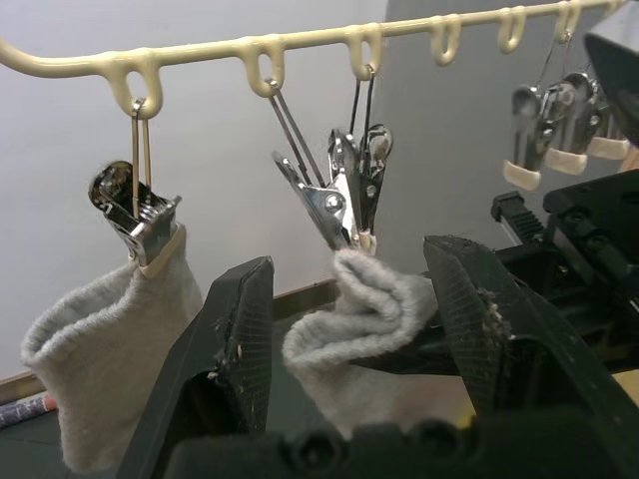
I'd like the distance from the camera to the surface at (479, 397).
I'd estimate 0.079 m.
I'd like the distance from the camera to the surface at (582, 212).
I'd estimate 0.130 m.
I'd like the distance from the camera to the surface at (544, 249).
I'd estimate 0.137 m.
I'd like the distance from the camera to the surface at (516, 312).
I'd estimate 0.069 m.
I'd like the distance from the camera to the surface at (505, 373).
I'd estimate 0.069 m.
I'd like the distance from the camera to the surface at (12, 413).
I'd estimate 0.855 m.
